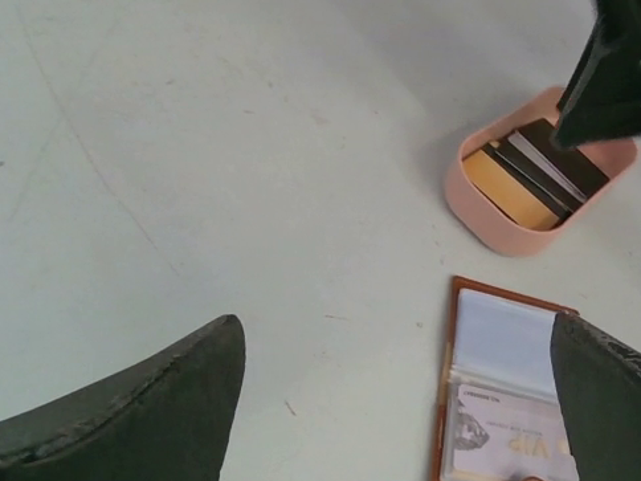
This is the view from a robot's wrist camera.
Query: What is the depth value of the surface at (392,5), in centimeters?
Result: The depth is 57.7 cm.
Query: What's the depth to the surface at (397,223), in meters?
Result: Around 0.429 m.
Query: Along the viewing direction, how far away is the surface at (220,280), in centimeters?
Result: Maybe 37.7 cm.
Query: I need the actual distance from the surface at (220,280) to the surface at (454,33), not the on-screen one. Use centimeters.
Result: Best guess: 36.8 cm.
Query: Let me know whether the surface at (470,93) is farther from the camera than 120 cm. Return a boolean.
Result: False
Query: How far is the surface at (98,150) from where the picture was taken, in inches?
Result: Maybe 16.4 in.
